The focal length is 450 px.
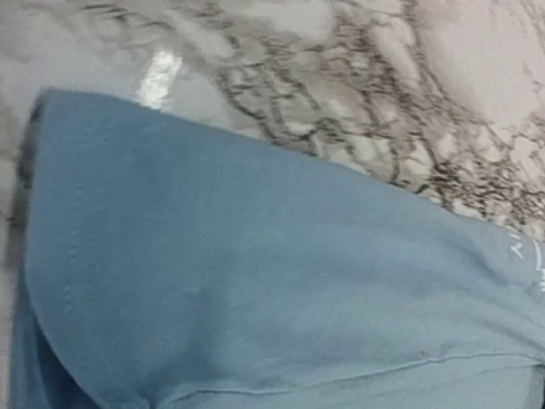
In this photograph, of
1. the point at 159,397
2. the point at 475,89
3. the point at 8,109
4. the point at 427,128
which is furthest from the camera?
the point at 475,89

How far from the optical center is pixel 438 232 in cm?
20.4

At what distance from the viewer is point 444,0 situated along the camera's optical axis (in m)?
0.214

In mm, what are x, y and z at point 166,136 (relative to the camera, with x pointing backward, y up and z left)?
(-134, 21, 32)

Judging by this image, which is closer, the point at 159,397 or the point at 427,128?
the point at 159,397

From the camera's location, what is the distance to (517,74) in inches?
10.16

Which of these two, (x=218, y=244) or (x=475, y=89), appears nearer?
(x=218, y=244)

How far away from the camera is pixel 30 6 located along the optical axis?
11.5 cm

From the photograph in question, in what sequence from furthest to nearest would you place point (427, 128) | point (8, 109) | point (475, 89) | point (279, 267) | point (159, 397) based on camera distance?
1. point (475, 89)
2. point (427, 128)
3. point (279, 267)
4. point (159, 397)
5. point (8, 109)

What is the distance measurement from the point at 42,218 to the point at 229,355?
78 mm

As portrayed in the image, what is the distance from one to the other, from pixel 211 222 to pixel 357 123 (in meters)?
0.078

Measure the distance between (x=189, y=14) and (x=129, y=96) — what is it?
0.117 ft

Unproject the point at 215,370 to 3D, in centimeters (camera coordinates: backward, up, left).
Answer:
(-14.7, -5.7, 1.9)

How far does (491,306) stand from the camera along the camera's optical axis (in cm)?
23.7

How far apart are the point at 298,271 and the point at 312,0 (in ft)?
0.348

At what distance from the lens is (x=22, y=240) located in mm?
119

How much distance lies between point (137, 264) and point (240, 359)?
0.167 ft

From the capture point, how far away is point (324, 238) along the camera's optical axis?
0.559 feet

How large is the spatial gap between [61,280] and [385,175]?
0.137 m

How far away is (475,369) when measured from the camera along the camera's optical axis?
0.806ft

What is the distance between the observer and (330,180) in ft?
0.550

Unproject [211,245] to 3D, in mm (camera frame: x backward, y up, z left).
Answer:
(-146, -13, 20)

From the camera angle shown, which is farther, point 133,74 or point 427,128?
point 427,128
